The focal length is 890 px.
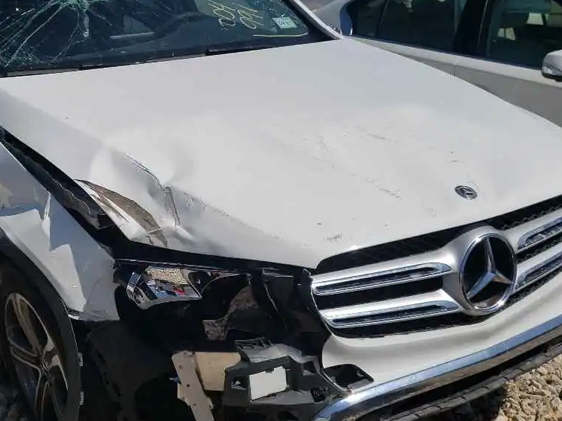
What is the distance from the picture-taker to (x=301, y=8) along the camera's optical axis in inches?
178

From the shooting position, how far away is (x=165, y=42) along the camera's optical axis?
152 inches

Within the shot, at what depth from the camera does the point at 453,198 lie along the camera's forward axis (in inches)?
112

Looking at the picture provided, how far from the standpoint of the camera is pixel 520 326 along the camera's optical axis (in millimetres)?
3013

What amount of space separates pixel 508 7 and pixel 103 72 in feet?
9.95

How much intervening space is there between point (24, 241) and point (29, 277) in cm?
12

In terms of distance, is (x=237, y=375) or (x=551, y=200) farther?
(x=551, y=200)

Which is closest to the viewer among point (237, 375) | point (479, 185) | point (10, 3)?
point (237, 375)

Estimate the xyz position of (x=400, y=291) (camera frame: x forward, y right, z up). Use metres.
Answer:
(2.73, 0.35, -0.24)

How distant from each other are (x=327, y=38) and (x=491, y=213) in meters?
1.78

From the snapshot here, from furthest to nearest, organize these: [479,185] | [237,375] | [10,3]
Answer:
1. [10,3]
2. [479,185]
3. [237,375]

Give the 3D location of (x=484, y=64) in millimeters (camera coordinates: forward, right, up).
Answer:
(5596, 1206, 877)

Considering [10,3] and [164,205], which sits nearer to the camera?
[164,205]

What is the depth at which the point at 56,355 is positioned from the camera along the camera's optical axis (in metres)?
2.96

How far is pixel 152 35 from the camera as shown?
3.88 meters

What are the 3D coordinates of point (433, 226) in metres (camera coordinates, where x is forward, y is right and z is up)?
(2.72, 0.45, -0.05)

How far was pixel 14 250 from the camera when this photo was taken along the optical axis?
9.52ft

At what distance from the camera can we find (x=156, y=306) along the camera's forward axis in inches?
102

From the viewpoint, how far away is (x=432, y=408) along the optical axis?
9.19ft

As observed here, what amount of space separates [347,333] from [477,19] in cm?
361

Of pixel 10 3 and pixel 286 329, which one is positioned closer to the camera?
pixel 286 329

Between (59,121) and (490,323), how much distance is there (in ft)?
5.13

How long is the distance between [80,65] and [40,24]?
299mm
